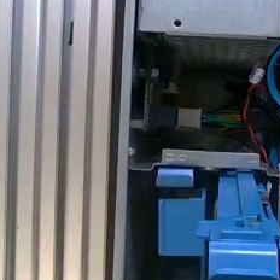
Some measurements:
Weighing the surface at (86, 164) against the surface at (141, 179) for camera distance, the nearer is the surface at (141, 179).
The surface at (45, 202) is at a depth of 15.3 in.
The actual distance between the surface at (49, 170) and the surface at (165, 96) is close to 6.6 in.
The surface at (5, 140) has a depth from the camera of 15.4 in.
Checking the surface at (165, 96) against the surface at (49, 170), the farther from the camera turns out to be the surface at (49, 170).
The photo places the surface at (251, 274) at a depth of 4.6 in.
